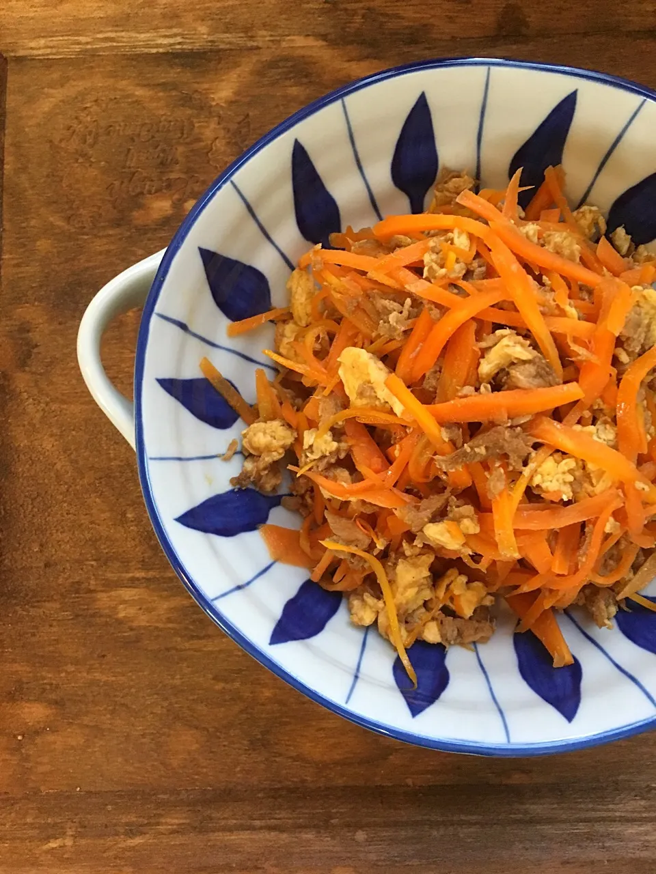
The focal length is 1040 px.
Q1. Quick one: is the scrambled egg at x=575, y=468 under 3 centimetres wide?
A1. Yes

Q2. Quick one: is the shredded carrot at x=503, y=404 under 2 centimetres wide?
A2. Yes

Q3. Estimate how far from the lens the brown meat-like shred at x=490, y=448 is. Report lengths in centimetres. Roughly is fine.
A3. Close to 29 centimetres.

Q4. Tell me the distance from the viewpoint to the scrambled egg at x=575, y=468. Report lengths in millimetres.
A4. I'd estimate 295 millimetres.

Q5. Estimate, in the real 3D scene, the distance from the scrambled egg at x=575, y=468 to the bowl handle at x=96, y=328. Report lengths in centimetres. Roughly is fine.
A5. They're about 14 centimetres apart.

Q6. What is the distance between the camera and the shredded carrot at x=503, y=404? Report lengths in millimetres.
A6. Approximately 288 millimetres.

